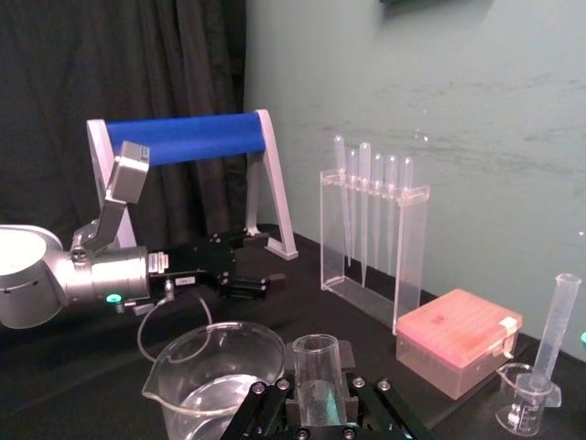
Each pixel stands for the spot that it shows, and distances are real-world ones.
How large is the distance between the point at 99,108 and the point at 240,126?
0.66 m

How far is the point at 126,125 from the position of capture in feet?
1.72

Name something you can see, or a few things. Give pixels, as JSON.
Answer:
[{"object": "beaker", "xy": [188, 386]}, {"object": "upright test tube", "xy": [316, 362]}]

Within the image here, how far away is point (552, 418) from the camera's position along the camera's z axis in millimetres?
337

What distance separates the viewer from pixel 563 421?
0.33m

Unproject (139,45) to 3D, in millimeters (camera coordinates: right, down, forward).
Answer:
(-439, -505, 999)

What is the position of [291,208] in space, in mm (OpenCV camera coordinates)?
(-19, -64, 1339)

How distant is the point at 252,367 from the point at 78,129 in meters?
1.04

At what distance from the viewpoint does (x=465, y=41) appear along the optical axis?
0.69 metres

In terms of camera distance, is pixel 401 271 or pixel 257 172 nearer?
pixel 401 271

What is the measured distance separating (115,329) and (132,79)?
0.81 m

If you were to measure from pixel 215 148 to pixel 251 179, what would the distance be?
143 mm

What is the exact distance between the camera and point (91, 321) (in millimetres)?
523

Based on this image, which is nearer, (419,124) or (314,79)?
(419,124)

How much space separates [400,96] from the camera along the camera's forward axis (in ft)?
2.75

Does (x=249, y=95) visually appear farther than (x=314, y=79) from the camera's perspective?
Yes

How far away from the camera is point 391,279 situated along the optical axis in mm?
602

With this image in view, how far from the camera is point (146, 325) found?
50.7 centimetres
